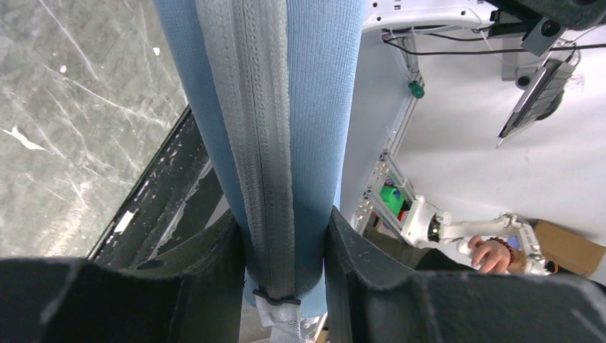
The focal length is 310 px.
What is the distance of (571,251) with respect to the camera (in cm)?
183.3

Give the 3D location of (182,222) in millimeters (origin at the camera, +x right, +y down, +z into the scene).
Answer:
(-178, 73, 459)

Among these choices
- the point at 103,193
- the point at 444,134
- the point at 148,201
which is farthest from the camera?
the point at 444,134

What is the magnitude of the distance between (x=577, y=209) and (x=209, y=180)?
1943mm

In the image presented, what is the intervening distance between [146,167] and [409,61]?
77.2cm

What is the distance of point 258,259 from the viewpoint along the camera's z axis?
0.11 meters

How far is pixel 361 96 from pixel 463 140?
88.8 centimetres

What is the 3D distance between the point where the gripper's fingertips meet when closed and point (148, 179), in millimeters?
336

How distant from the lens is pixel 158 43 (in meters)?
0.40

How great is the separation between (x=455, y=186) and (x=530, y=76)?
1.31 meters

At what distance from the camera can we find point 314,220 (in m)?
0.11

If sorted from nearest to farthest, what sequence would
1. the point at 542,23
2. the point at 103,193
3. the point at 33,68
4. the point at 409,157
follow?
the point at 542,23
the point at 33,68
the point at 103,193
the point at 409,157

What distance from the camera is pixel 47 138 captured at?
333 mm

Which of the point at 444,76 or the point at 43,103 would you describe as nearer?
the point at 43,103

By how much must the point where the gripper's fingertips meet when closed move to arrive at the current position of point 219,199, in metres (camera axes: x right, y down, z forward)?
(-0.128, 0.024, 0.349)

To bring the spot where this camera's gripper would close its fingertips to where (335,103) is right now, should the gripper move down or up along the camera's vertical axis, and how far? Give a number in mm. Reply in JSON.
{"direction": "up", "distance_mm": 37}

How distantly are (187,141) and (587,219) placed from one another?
2.10 meters

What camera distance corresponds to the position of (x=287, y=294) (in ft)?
0.40

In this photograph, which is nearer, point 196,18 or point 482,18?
point 196,18

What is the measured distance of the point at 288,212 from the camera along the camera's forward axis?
0.10 metres

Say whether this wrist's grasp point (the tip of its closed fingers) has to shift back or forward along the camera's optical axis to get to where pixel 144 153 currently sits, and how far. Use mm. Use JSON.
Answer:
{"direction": "forward", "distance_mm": 260}

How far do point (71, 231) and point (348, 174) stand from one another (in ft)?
1.84

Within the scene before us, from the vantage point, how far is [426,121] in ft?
4.42

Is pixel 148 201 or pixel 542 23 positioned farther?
pixel 148 201

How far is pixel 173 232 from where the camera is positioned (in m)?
0.45

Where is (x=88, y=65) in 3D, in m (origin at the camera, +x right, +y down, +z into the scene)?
(-0.244, -0.123, 0.348)

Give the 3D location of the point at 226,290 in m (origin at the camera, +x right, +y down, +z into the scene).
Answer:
(-0.022, 0.034, 0.090)
